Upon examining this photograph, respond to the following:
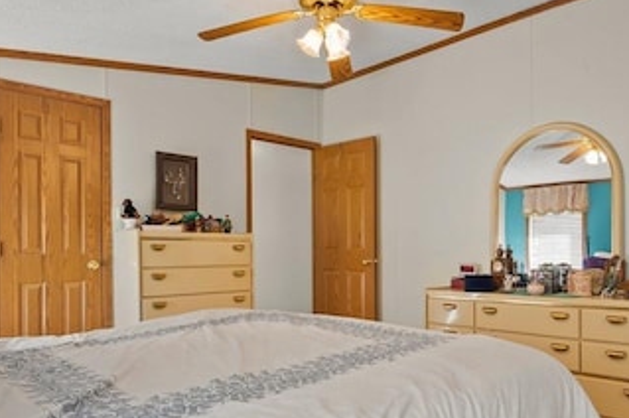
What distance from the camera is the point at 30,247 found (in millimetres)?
3921

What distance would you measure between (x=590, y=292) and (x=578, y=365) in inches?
18.4

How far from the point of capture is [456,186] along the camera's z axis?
165 inches

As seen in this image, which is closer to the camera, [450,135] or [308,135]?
[450,135]

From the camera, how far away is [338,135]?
5.27 metres

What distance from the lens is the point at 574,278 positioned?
10.3ft

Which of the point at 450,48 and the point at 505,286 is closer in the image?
the point at 505,286

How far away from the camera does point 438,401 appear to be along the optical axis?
3.94 ft

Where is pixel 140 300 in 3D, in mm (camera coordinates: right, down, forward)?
(-1192, 657, 3716)

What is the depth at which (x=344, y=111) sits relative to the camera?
5.22m

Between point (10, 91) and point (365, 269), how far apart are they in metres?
3.07

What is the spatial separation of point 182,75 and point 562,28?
118 inches

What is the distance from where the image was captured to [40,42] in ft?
12.9

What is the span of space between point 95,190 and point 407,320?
2.73m

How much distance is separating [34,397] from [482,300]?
283 centimetres

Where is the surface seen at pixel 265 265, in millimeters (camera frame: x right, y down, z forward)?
(-541, 672, 6055)

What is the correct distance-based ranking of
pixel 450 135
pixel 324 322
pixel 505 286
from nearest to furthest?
1. pixel 324 322
2. pixel 505 286
3. pixel 450 135

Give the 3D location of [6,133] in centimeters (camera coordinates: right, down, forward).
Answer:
(-214, -51, 393)

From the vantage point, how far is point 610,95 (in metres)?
3.30

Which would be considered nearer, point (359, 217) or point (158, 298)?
point (158, 298)

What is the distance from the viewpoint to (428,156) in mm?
4432

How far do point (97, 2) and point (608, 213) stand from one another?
3.44 meters

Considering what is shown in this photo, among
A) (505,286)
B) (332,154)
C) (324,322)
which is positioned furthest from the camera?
(332,154)
